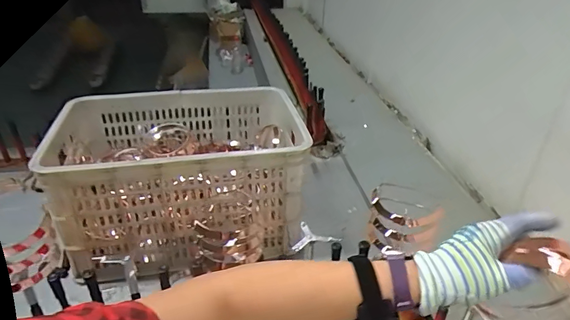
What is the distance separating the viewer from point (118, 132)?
101.8 cm

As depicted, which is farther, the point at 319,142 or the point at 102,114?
the point at 319,142

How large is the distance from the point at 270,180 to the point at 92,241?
1.232 ft

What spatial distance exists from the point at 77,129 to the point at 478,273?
0.95m

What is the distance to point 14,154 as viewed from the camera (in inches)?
45.40

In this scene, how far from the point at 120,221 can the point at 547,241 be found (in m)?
0.71

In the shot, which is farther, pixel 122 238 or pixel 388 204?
pixel 122 238

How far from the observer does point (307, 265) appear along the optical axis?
1.370ft

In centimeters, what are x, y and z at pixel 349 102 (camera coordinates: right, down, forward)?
(26.7, -23.9, 167.1)

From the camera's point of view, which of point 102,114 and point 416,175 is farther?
point 416,175

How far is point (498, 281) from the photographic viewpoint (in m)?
0.39

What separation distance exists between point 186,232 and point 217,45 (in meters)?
2.16

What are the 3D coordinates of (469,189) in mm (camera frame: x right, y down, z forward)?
(590, 95, 1293)

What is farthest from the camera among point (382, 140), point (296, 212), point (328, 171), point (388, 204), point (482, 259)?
point (382, 140)

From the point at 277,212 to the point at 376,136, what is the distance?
0.76m

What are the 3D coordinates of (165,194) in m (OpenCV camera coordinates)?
(-0.240, 0.068, 0.813)

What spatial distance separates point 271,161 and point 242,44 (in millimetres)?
2104

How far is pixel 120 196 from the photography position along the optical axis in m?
0.78

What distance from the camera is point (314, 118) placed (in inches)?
52.02

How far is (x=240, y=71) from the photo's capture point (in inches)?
99.28

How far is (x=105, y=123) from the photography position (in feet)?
3.29

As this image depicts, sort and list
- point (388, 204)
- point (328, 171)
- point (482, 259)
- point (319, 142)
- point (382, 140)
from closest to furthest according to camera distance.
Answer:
point (482, 259) → point (388, 204) → point (328, 171) → point (319, 142) → point (382, 140)

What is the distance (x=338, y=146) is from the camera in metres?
1.37
